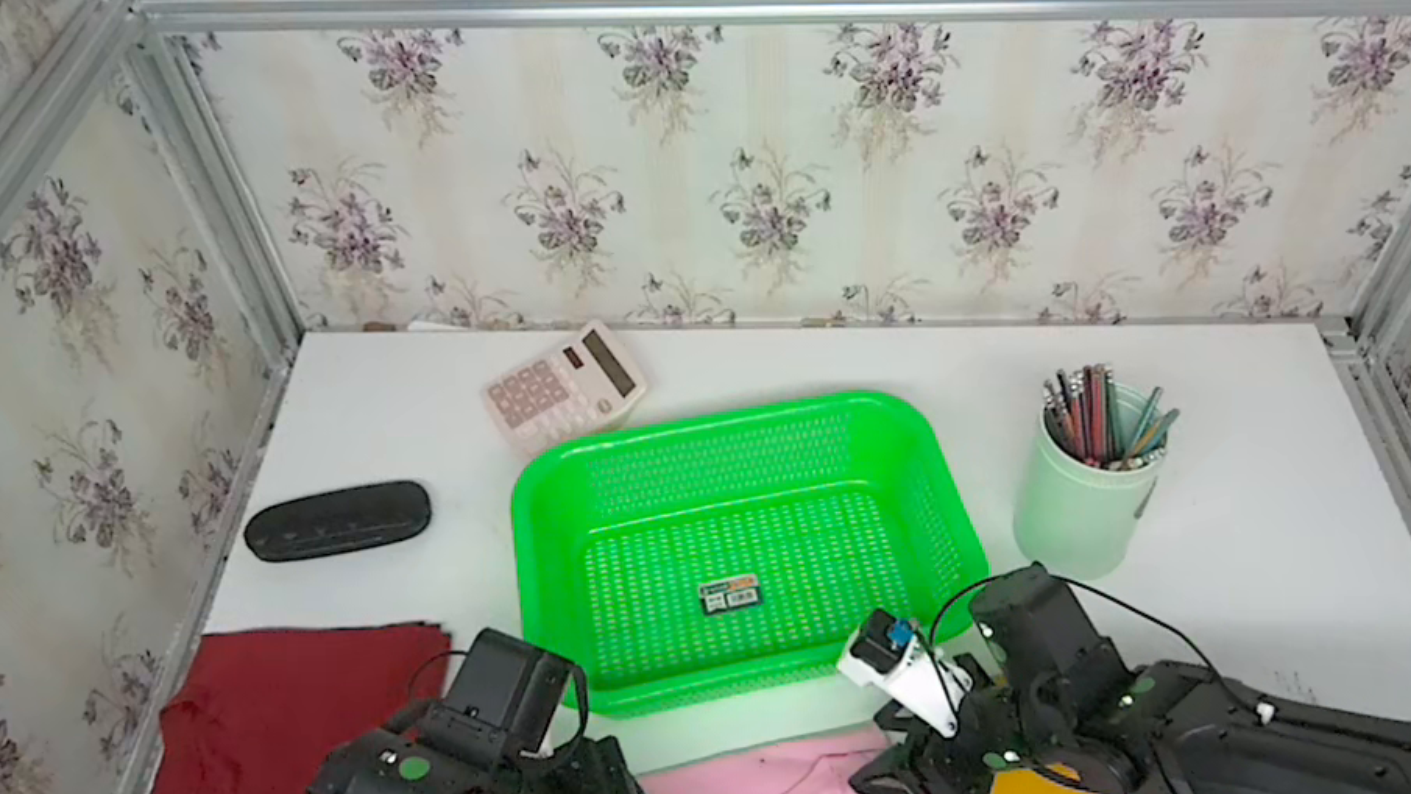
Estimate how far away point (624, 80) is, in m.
1.060
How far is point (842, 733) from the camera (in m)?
0.927
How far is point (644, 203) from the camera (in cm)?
115.7
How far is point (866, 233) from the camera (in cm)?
119.1
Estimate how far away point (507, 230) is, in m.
1.178
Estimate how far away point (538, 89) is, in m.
1.074
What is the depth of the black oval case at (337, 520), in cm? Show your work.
Real span ≈ 16.5 cm
Edge pixels: (244, 538), (430, 501)
Span in the image = √((430 − 244)² + (538 − 501)²) = 190 px
Focal length ≈ 1140 px
Depth = focal length × real span ÷ span in the image = 1140 × 16.5 ÷ 190 = 99.0 cm
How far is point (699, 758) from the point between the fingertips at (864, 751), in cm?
14.4
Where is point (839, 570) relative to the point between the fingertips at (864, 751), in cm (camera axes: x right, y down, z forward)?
-1.2, -11.5, 17.8
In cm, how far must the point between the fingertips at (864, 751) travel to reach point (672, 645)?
21.3
